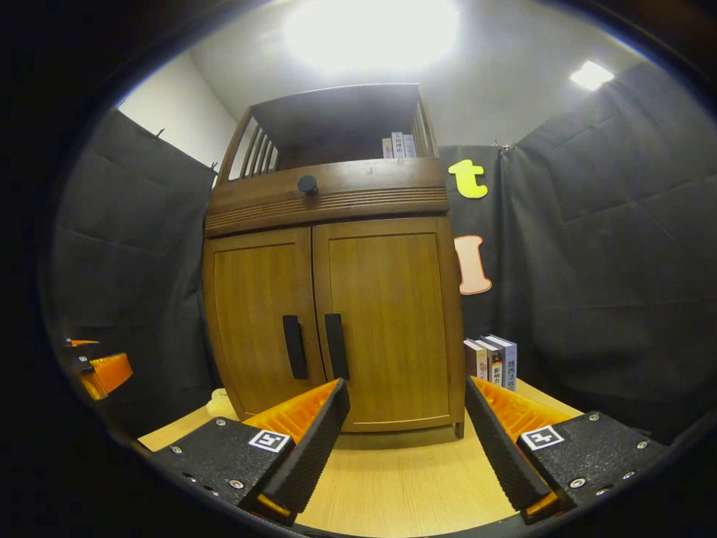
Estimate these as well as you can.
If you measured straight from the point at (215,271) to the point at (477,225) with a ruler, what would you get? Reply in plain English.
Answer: The distance from the point at (215,271) to the point at (477,225) is 114.6 cm.
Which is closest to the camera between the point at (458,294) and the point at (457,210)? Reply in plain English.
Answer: Of the point at (458,294) and the point at (457,210), the one in front from the camera's view is the point at (458,294).
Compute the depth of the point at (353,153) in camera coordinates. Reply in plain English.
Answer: The depth of the point at (353,153) is 82.3 cm.
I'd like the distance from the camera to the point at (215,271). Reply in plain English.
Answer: The point at (215,271) has a depth from the camera of 47.9 cm.
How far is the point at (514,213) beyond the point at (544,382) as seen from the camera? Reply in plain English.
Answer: Along the optical axis, the point at (514,213) is offset behind the point at (544,382) by 28.8 cm.
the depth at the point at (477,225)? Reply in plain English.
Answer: From the viewpoint of this photo, the point at (477,225) is 109.5 cm away.
